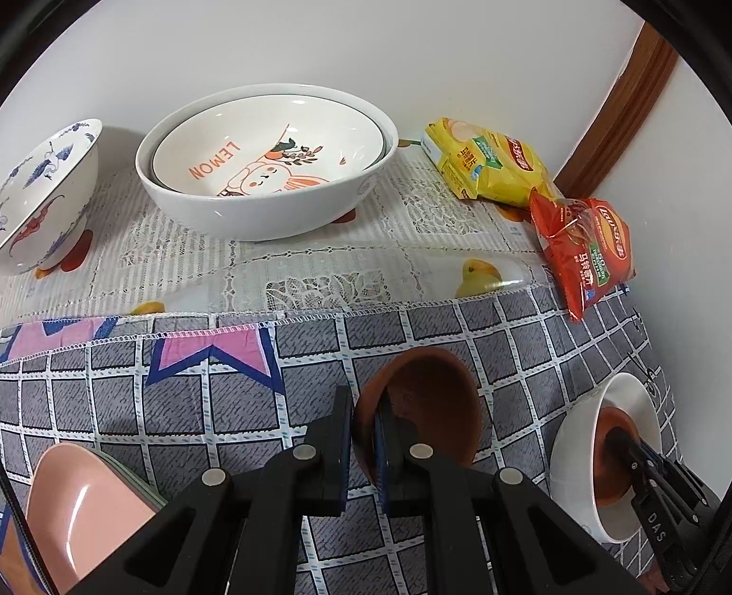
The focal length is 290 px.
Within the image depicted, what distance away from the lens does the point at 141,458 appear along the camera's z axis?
0.347ft

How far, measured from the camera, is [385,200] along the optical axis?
254 millimetres

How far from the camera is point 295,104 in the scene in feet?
0.77

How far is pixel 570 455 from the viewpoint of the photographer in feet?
0.41

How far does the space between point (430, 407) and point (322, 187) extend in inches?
4.85

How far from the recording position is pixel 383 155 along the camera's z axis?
18.6cm

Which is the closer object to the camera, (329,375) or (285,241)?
(329,375)

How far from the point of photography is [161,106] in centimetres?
19.8

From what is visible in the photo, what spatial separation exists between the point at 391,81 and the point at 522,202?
20.2 cm

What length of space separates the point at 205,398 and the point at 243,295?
6.7 cm

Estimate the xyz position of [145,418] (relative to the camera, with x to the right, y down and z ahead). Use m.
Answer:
(-0.122, 0.064, 0.117)

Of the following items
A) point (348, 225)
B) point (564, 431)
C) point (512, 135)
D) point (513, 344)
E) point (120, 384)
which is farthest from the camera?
point (512, 135)

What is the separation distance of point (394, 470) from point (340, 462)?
0.050ft

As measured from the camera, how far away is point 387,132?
203mm

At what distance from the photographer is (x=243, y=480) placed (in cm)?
6.4

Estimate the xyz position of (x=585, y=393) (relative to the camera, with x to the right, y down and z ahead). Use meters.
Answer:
(0.190, 0.077, 0.189)

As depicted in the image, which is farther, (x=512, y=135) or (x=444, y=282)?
(x=512, y=135)

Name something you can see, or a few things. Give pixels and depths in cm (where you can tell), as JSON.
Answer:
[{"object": "pink plate", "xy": [75, 509]}, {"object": "larger white bowl", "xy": [260, 214], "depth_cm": 14.8}, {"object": "blue-patterned bowl", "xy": [37, 200]}, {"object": "small brown dish", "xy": [431, 404], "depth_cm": 13.3}, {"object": "LEMON bowl", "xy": [270, 143], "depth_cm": 24.7}]
